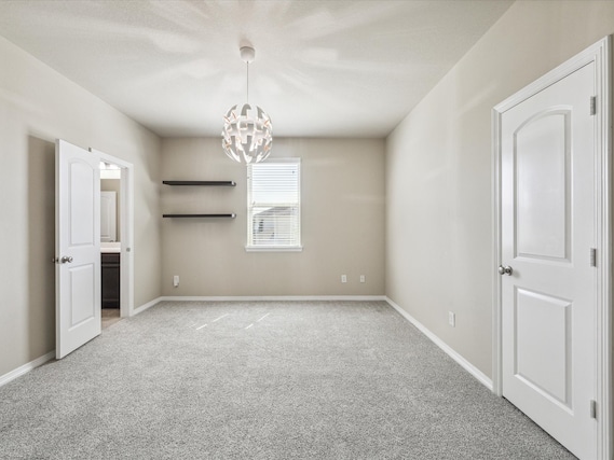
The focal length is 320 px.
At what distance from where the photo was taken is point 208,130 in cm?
471

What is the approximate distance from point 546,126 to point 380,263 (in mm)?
3574

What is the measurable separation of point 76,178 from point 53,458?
2.40 metres

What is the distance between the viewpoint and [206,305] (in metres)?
4.83

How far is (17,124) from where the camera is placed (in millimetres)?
2537

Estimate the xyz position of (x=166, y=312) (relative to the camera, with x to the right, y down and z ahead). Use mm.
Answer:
(-1960, 1161, 4398)

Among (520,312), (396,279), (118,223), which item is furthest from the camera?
(118,223)

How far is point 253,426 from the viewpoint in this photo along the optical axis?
1.90m

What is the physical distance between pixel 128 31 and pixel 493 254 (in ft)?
10.3

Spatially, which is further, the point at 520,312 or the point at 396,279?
the point at 396,279

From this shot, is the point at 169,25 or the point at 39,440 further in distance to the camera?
the point at 169,25

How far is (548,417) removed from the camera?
184 cm

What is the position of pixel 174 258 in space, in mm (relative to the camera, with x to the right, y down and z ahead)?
(-2147, 455, 5093)

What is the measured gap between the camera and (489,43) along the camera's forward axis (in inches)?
93.7

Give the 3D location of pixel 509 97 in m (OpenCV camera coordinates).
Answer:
(1.34, -0.88, 2.14)

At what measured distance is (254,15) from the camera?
2161 mm

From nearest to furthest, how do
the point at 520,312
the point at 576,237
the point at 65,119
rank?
the point at 576,237, the point at 520,312, the point at 65,119

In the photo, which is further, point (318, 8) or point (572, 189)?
point (318, 8)

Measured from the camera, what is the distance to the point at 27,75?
8.58ft

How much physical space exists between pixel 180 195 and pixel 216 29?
10.6ft

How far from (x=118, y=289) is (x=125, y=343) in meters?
1.75

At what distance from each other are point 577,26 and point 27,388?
4.16 meters

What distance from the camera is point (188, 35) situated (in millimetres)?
2364
